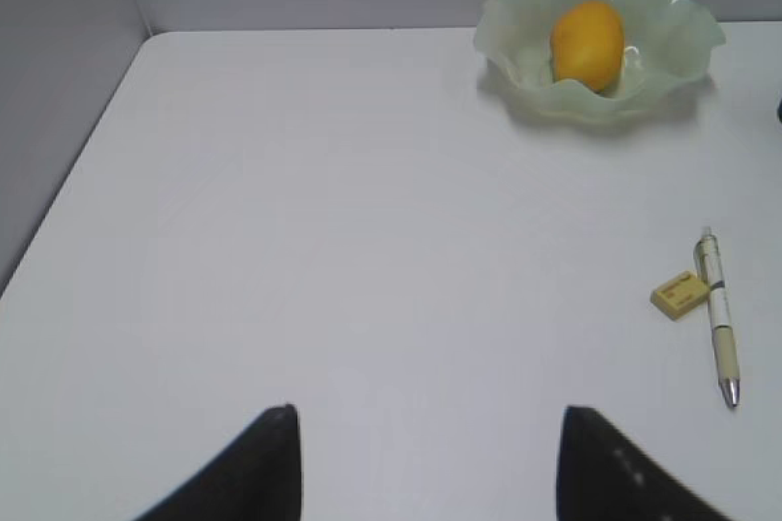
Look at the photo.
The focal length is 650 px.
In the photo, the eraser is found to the right of the gripper.
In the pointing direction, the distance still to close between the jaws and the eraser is 11.7 inches.
